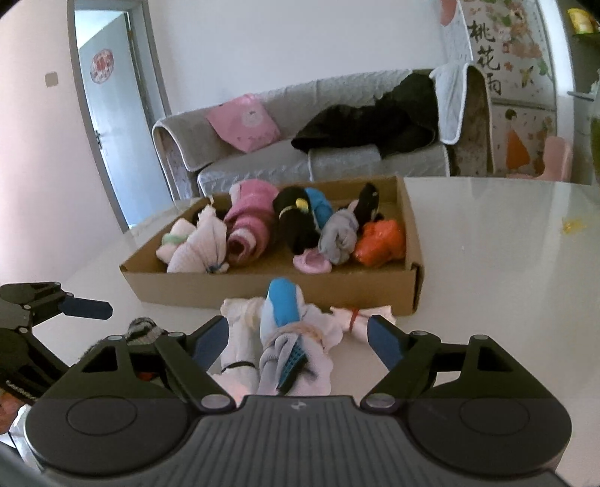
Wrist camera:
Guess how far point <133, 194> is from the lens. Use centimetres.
209.4 cm.
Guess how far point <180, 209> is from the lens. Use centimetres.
60.3 cm.
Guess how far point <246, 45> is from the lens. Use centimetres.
143.1 cm.
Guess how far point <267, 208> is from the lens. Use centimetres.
31.5 cm.
